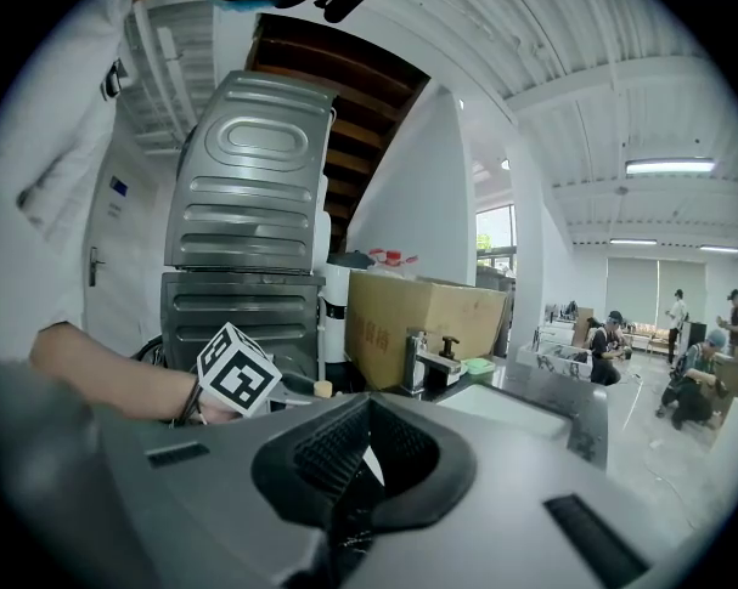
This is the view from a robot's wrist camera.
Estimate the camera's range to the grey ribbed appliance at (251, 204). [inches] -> approximately 18.8in
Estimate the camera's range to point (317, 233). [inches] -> approximately 24.0in
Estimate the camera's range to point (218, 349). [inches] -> approximately 6.6in
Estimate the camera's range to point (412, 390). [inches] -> approximately 17.2in
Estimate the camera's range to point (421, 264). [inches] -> approximately 49.1in
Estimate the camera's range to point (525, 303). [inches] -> approximately 50.4in
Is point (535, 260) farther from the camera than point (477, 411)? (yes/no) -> yes
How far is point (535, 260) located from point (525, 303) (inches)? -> approximately 14.5in
